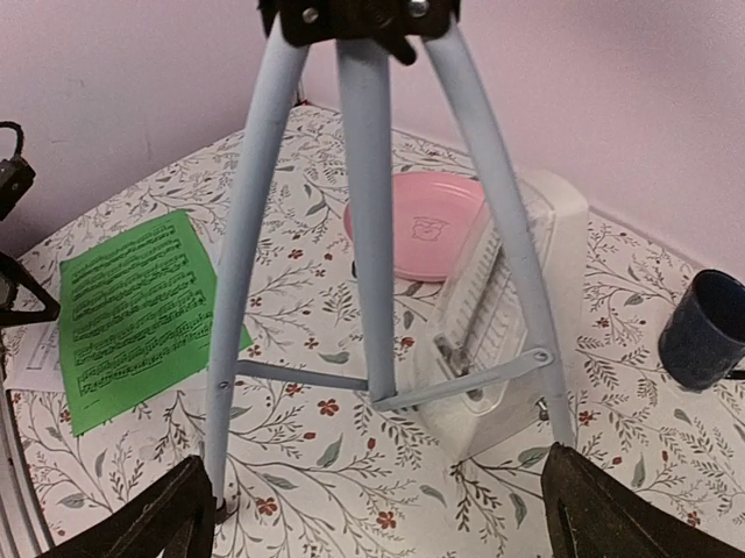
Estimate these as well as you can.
Straight-line range from the fingertips to the white pyramid metronome at pixel [565, 262]: 0.139 metres.
In the pointing direction, the distance still to close between the jaws and the dark blue mug at pixel [704, 331] is 0.143 metres.
Measured left/right from the fingertips, the dark blue mug at pixel [704, 331] sits 0.276 metres to the right.
